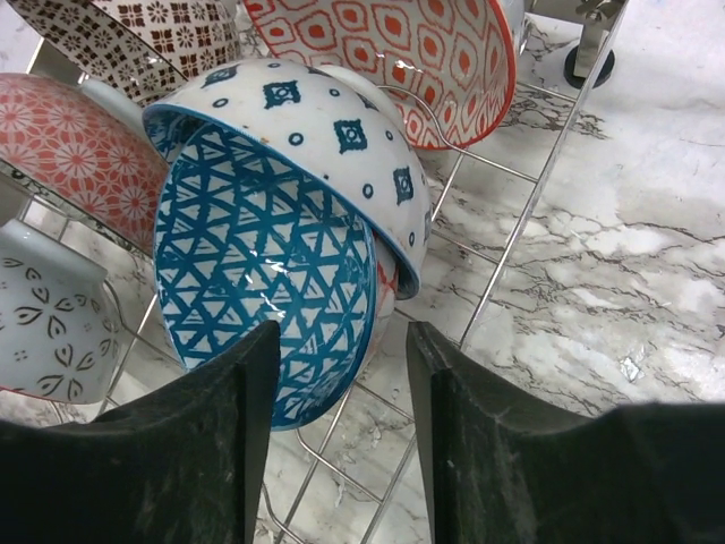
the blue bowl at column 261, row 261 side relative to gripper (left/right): Left.
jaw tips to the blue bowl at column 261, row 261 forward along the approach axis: 57 millimetres.
